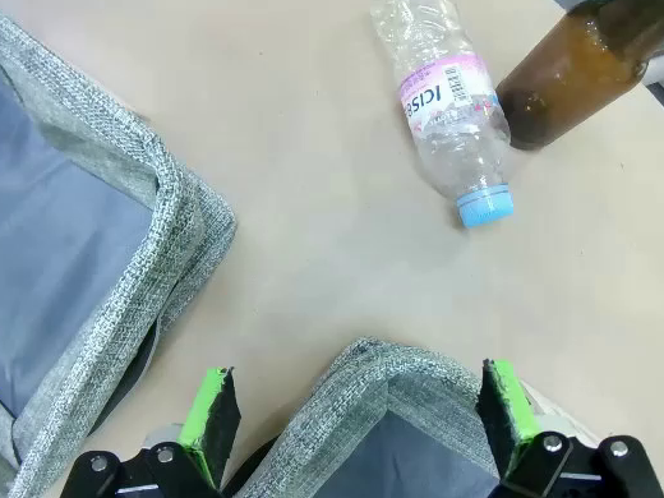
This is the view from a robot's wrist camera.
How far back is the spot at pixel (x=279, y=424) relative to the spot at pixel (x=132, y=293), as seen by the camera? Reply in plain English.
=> The gap is 9.7 centimeters.
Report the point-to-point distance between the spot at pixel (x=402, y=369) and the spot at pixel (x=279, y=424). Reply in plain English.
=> Around 11.0 centimeters.
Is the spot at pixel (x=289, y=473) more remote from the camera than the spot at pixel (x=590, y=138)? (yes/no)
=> No.
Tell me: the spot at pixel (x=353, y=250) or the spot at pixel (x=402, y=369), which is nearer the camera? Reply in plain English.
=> It's the spot at pixel (x=402, y=369).
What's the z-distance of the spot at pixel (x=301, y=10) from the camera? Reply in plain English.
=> It's 29.4 centimeters away.
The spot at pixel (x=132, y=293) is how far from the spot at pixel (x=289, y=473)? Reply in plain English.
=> Around 9.6 centimeters.
